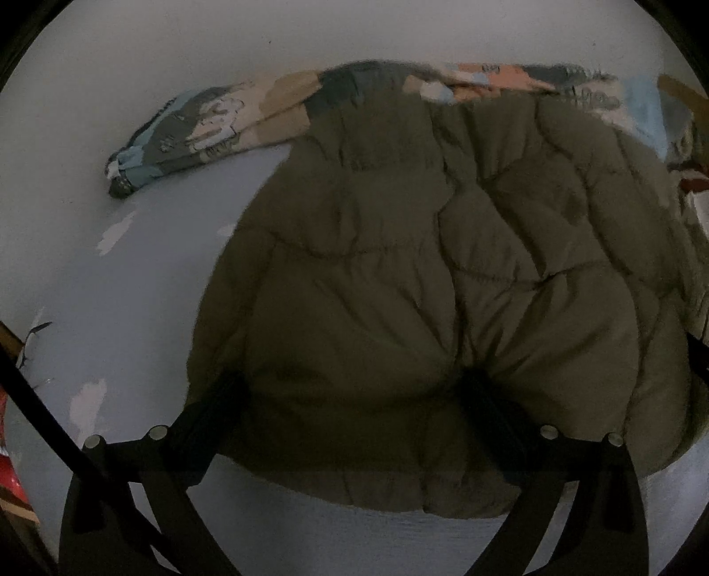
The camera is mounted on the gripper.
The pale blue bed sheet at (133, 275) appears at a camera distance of 28.8 centimetres.
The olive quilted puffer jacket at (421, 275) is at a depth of 11.6 centimetres.
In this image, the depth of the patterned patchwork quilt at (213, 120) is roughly 45.4 centimetres.
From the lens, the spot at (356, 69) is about 38.1 centimetres away.
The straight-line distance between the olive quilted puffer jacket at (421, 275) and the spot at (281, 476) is 10.4 centimetres.
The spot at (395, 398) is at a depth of 9.9 centimetres.
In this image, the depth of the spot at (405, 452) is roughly 8.9 centimetres.
